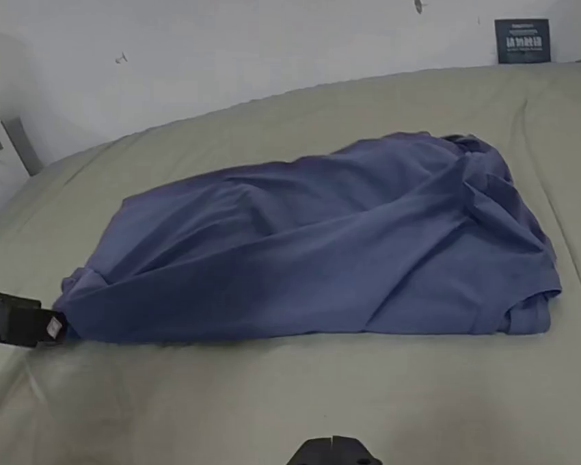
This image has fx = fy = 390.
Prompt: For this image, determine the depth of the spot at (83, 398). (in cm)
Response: The spot at (83, 398) sits about 33.8 cm away.

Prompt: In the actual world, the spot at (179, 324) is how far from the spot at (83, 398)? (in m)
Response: Roughly 0.131 m in a straight line.

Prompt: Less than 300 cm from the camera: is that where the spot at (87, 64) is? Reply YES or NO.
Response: YES

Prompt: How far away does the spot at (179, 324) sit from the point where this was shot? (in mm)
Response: 368 mm.

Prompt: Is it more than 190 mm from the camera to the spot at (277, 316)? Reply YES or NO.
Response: YES

